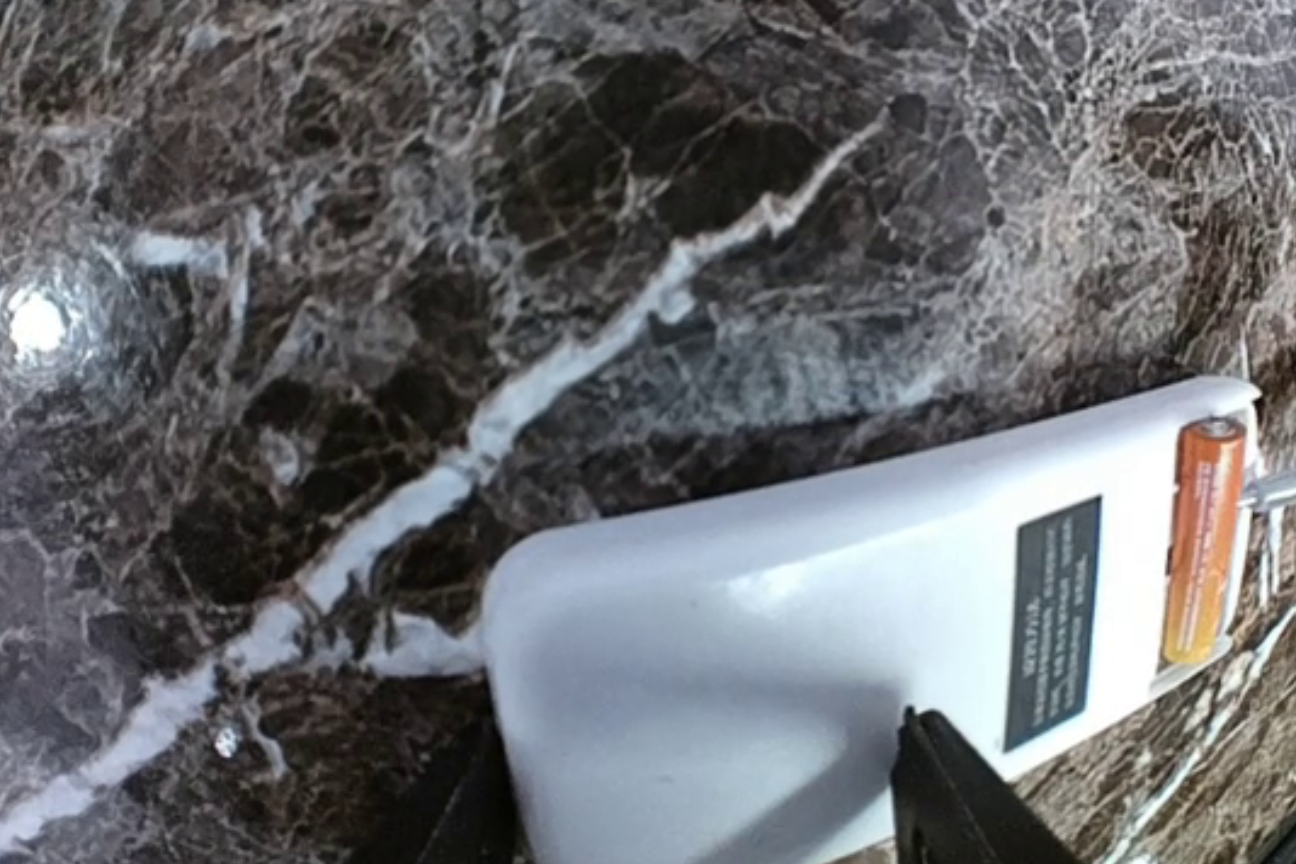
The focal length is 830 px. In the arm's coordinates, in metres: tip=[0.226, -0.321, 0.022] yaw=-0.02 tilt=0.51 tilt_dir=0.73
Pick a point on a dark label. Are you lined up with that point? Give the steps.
Dark label: at (1059, 544)
Spot straight below the gripper: (706, 757)
Gap right in the image ≈ 0.049 m
Gap up in the image ≈ 0.022 m
Image right, in the arm's axes = (cos(yaw), sin(yaw)) = (cos(-0.02), sin(-0.02)) = (1.000, -0.020)
Image up, in the arm's axes = (-sin(yaw), cos(yaw)) = (0.020, 1.000)
Move = gap right · image right + gap up · image up = 0.049 · (1.000, -0.020) + 0.022 · (0.020, 1.000) = (0.049, 0.021) m
Goal = tip + move = (0.226, -0.321) + (0.049, 0.021) = (0.275, -0.300) m
Length of the move = √(0.049² + 0.021²) = 0.053 m
Lined up (within 0.02 m)? 0.053 ≥ 0.02, so no
